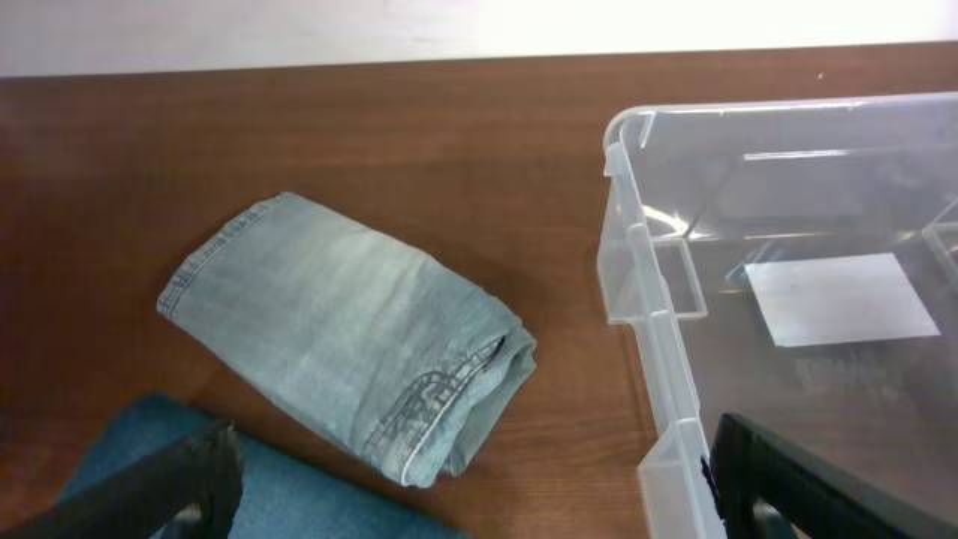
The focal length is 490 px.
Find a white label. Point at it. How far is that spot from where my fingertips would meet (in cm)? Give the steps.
Where the fingertips would meet: pixel (476, 443), depth ≈ 9.5 cm
White label: pixel (838, 297), depth ≈ 37.7 cm
Ahead = object depth − fingertip depth = 37.7 − 9.5 = 28.2 cm
Right of the fingertips ≈ 28.1 cm
Down from the fingertips ≈ -1.3 cm
Straight-line distance = √(ahead² + right² + down²) = √(28.2² + 28.1² + (-1.3)²) = 39.8 cm
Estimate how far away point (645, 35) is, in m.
0.528
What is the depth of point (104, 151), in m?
0.486
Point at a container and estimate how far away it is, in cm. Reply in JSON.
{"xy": [656, 324], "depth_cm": 23.1}
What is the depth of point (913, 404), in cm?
33.6
